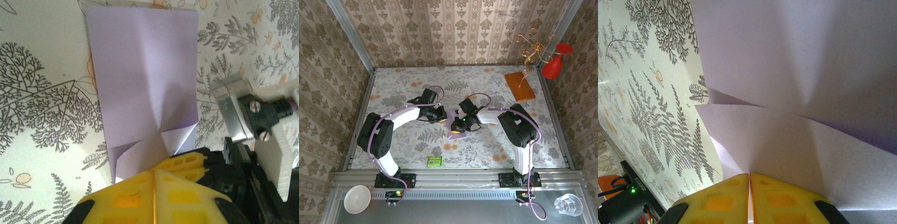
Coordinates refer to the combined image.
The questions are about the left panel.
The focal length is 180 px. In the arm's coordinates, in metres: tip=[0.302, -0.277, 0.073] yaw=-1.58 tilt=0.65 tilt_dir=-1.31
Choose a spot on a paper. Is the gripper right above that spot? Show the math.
Paper: at (144, 70)
Where the gripper would land: (109, 140)
Offset right in the picture ≈ 0.033 m
Offset up in the picture ≈ 0.050 m
Picture right, in the arm's axes = (cos(yaw), sin(yaw)) = (cos(-1.58), sin(-1.58)) = (-0.009, -1.000)
Picture up, in the arm's axes = (-sin(yaw), cos(yaw)) = (1.000, -0.009)
Move = offset right * picture right + offset up * picture up = 0.033 * (-0.009, -1.000) + 0.050 * (1.000, -0.009) = (0.050, -0.033) m
Goal = tip + move = (0.302, -0.277) + (0.050, -0.033) = (0.352, -0.310) m
Distance to move = sqrt(0.050^2 + (-0.033)^2) = 0.060 m
Lined up (within 0.02 m)? 0.060 >= 0.02, so no
